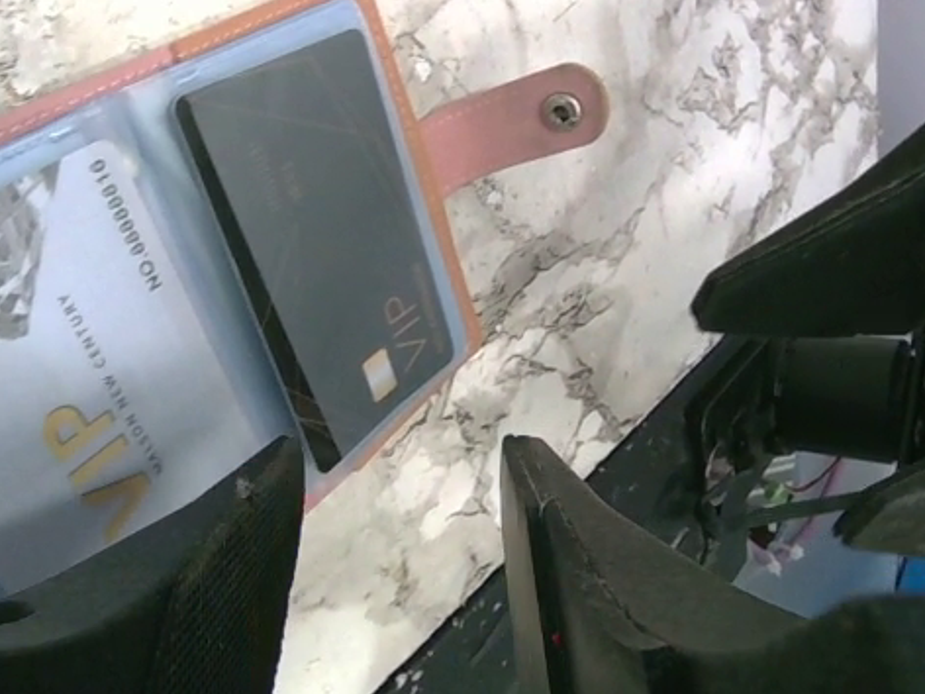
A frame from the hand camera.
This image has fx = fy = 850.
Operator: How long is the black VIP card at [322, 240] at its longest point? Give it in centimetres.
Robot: 8.4 cm
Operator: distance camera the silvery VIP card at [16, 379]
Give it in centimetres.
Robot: 13.6 cm
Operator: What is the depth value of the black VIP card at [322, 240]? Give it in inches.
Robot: 7.3 in
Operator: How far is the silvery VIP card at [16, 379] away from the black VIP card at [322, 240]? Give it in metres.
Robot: 0.070 m
